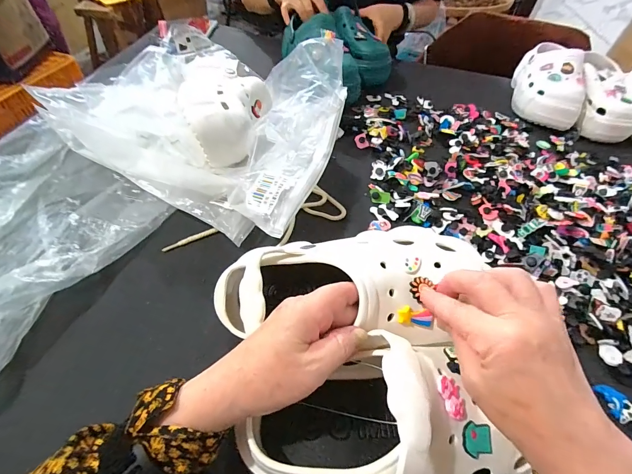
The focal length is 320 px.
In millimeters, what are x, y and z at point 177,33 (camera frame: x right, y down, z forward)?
(-260, -382, 603)

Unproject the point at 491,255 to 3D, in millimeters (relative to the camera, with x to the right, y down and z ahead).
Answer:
(242, 26, 443)

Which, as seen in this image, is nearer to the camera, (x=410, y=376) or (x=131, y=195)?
(x=410, y=376)

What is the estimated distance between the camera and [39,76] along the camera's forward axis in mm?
1343

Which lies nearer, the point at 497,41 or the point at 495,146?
the point at 495,146

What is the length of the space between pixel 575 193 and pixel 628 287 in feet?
0.64

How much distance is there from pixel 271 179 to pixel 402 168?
24.6cm

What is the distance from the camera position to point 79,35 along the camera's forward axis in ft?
6.64

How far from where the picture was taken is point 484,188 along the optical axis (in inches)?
20.67

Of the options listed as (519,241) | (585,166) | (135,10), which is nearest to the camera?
(519,241)

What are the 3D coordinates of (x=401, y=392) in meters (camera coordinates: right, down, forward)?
(0.055, 0.101, 0.208)

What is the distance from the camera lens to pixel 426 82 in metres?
0.75

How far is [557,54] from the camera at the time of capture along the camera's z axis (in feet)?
2.24

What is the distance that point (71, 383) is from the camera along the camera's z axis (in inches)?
13.04

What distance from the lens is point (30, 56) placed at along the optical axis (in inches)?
49.86

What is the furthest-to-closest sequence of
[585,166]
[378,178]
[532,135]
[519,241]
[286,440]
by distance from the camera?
[532,135] > [585,166] > [378,178] > [519,241] > [286,440]

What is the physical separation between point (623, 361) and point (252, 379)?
1.370 feet

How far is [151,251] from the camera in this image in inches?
16.28

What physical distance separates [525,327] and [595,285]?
0.31 m

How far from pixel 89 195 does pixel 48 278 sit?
0.517 ft

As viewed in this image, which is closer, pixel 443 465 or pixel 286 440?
pixel 443 465

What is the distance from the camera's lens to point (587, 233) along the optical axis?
1.492 feet

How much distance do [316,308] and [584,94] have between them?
0.75m
